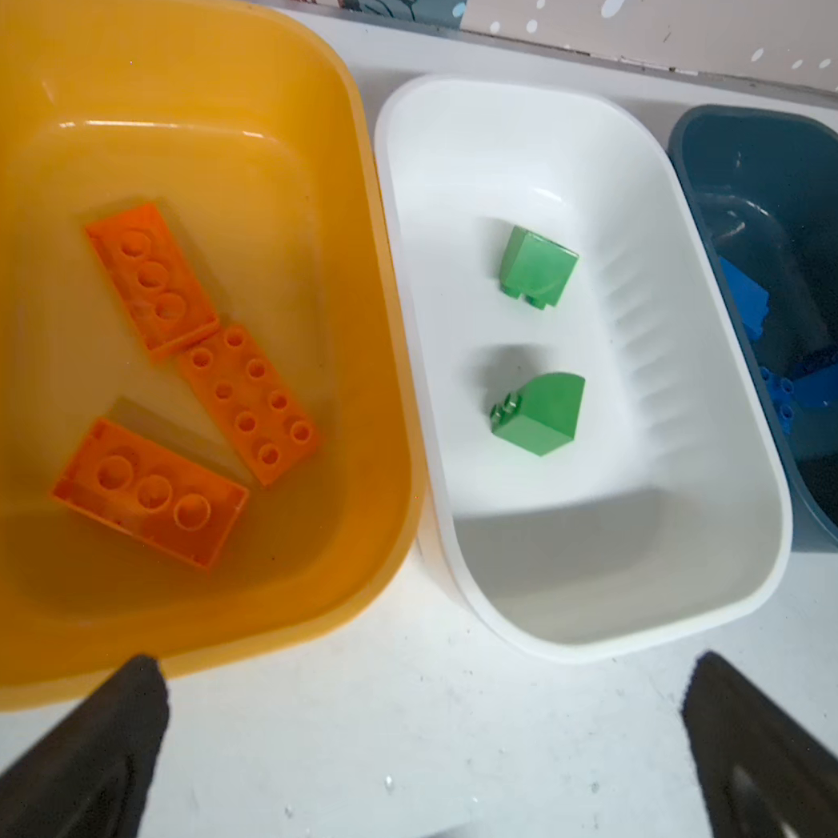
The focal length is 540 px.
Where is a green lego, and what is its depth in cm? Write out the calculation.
Position in the image: (534, 419)
Edge pixels: (500, 403), (577, 419)
Apparent size = √((577 - 500)² + (419 - 403)²) = 79 px
Real size ≈ 3.6 cm
Depth = focal length · real size / apparent size = 540 · 3.6 / 79 = 24.6 cm
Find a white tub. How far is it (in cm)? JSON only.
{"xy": [614, 543], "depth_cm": 27.2}
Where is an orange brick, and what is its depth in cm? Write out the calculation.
Position in the image: (129, 483)
Edge pixels: (73, 456), (228, 532)
Apparent size = √((228 - 73)² + (532 - 456)²) = 173 px
Real size ≈ 6.4 cm
Depth = focal length · real size / apparent size = 540 · 6.4 / 173 = 20.0 cm
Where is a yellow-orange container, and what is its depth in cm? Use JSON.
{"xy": [81, 99], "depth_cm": 25.0}
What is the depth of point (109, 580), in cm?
20.5
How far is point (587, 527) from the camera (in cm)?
27.1
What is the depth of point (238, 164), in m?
0.279
